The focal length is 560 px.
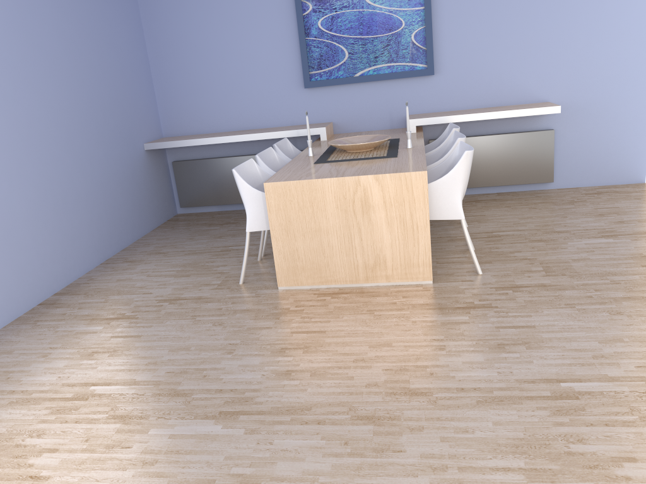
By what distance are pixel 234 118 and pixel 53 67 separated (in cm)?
192

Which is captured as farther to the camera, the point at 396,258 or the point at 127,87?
the point at 127,87

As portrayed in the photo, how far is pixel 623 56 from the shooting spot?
5.04 meters

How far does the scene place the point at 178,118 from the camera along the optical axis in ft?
19.2

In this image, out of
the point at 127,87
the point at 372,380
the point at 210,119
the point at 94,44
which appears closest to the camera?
the point at 372,380

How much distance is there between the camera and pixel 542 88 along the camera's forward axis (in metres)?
5.22

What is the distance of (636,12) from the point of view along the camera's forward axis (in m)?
4.92

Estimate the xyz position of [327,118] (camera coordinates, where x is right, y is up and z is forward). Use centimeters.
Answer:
(5, 124, 562)

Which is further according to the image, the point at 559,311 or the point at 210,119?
the point at 210,119

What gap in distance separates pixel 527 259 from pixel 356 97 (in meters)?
2.56

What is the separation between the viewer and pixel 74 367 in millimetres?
2941

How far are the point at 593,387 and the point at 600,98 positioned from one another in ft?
12.4

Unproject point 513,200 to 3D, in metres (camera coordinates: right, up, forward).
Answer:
(1.78, 0.39, 5.22)

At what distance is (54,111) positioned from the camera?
13.7 feet

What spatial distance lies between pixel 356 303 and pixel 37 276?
89.4 inches

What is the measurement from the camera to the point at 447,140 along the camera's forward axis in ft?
14.9

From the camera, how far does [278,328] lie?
3125 millimetres

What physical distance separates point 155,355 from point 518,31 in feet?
13.9

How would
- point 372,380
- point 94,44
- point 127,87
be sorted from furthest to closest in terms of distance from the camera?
point 127,87, point 94,44, point 372,380

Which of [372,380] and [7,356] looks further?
[7,356]

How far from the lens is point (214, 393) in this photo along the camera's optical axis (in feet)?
8.35

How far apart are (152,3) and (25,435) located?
4.50 metres

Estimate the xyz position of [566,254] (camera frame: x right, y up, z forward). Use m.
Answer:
(1.64, -0.08, 3.76)
